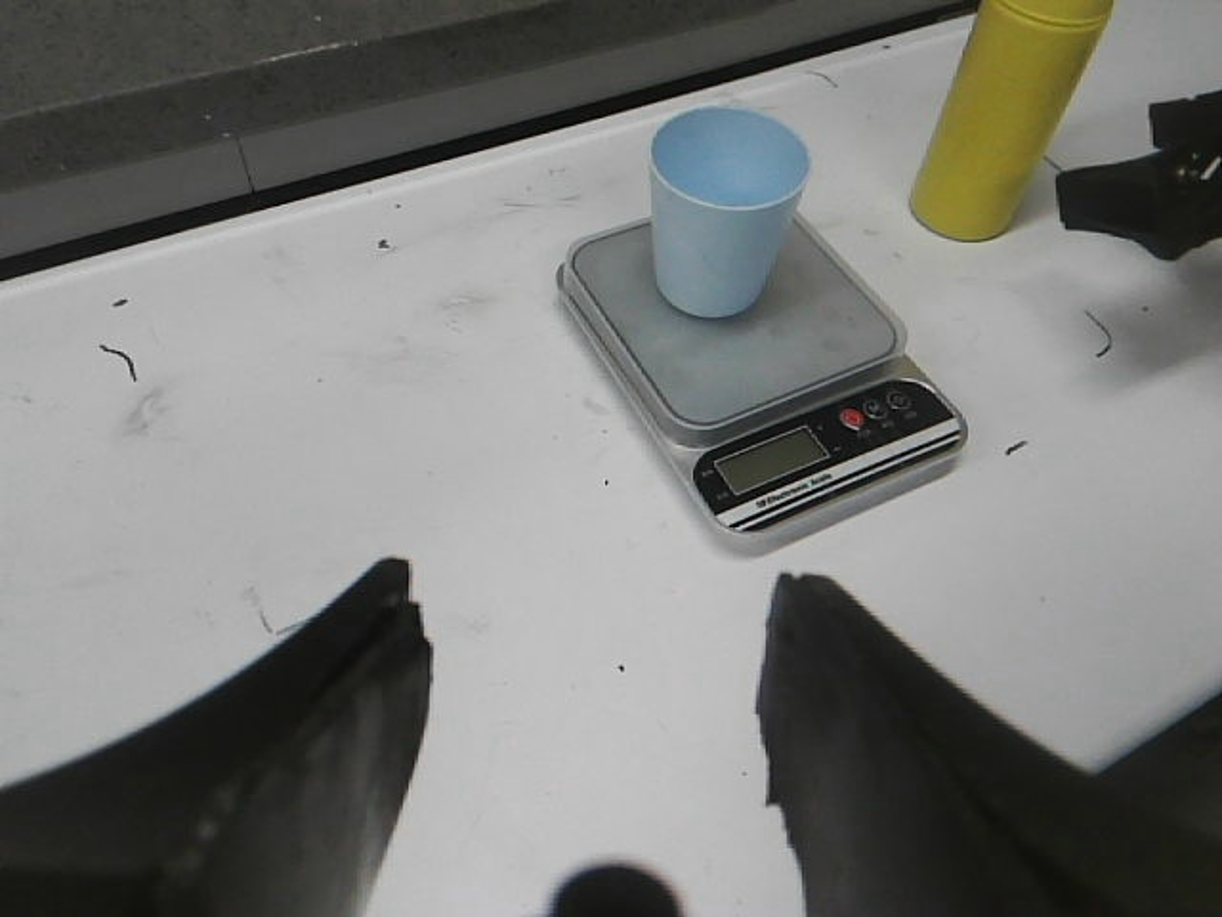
[request] For someone standing behind the camera and looking the same way, is the bottle seen at <1028, 48> to their left or right? Format: JSON
[reply] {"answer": "right"}
[request] If the camera pans left, does the bottle seen at <1028, 48> leave the frame earlier or later than whatever is at the centre right now? Format: JSON
[reply] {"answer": "earlier"}
